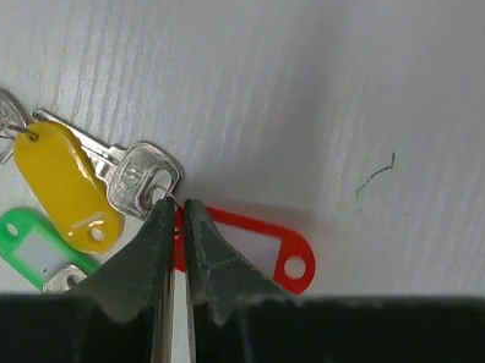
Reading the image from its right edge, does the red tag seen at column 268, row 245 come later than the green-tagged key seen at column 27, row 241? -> no
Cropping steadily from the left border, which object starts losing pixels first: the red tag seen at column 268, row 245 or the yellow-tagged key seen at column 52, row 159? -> the yellow-tagged key
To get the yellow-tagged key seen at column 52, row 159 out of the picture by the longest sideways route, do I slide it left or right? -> right
